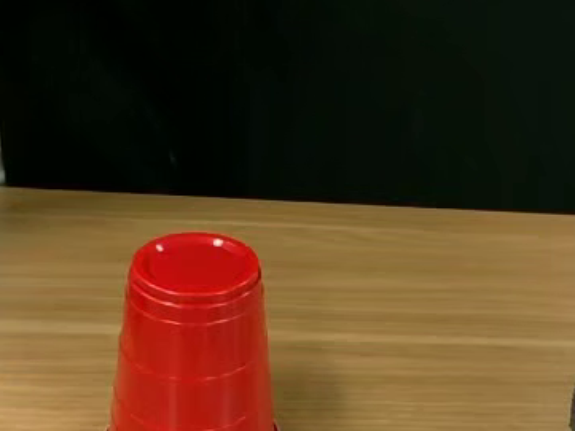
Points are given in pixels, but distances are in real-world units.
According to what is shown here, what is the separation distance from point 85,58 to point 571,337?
0.506 meters

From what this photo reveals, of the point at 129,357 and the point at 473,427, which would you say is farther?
the point at 473,427

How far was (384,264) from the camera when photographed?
1.791 ft

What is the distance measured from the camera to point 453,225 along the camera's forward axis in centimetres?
63.0

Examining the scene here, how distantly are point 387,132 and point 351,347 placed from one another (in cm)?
48.0

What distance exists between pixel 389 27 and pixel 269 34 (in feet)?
0.536

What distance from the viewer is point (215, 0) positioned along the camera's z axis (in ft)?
2.284

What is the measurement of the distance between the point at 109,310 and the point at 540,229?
1.409 feet

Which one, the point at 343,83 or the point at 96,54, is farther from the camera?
the point at 343,83

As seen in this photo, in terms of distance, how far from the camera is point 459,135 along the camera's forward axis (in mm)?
885

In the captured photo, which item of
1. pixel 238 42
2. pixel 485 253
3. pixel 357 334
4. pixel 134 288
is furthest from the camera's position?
pixel 238 42

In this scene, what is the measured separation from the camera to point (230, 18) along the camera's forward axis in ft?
2.345

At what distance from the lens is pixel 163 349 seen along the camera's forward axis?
0.923ft

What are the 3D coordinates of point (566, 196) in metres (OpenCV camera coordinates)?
(0.435, -0.031, 0.974)

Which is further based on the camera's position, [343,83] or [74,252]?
[343,83]

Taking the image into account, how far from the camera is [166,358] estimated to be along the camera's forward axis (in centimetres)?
28.2

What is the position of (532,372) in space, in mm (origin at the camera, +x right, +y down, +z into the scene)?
(164, 105, 426)

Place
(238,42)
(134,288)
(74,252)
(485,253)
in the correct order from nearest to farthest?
(134,288) < (74,252) < (485,253) < (238,42)

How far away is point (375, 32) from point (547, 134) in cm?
31.9

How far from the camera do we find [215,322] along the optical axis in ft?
0.920

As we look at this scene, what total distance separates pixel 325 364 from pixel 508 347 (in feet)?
0.446

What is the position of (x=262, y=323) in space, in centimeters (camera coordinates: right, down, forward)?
(-1.3, 5.3, 31.0)

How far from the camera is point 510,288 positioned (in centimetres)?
52.5
